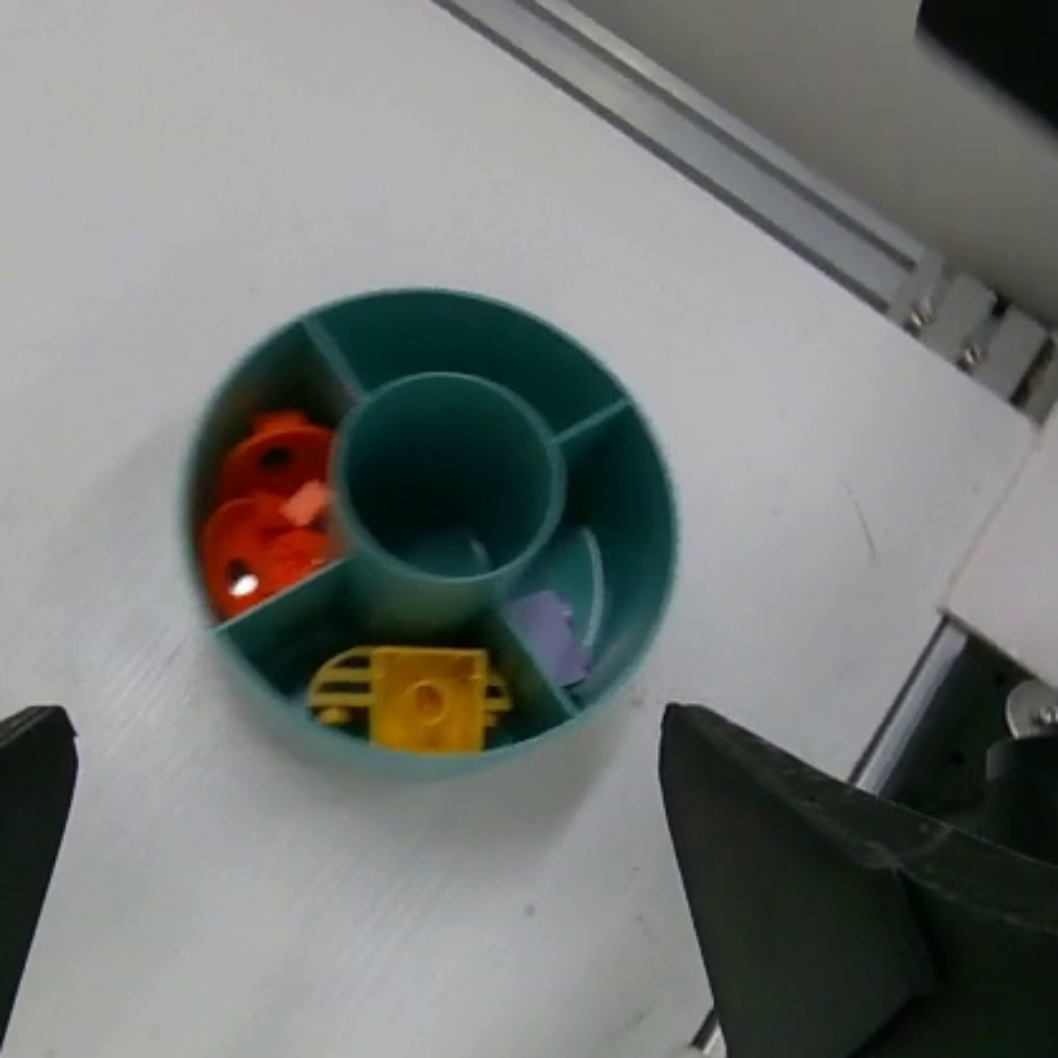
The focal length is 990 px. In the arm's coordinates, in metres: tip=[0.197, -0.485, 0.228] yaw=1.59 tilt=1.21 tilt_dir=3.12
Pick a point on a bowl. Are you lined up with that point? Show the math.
Bowl: at (441, 304)
Going straight down, the gripper lands at: (312, 853)
Error right in the picture ~ 0.035 m
Error up in the picture ~ 0.164 m
Picture right, in the arm's axes = (cos(yaw), sin(yaw)) = (cos(1.59), sin(1.59)) = (-0.019, 1.000)
Picture up, in the arm's axes = (-sin(yaw), cos(yaw)) = (-1.000, -0.019)
Move = error right * picture right + error up * picture up = 0.035 * (-0.019, 1.000) + 0.164 * (-1.000, -0.019) = (-0.165, 0.032) m
New position = tip + move = (0.197, -0.485) + (-0.165, 0.032) = (0.032, -0.453) m
Distance to move = sqrt((-0.165)**2 + 0.032**2) = 0.168 m
Lined up (within 0.02 m)? 0.168 >= 0.02, so no
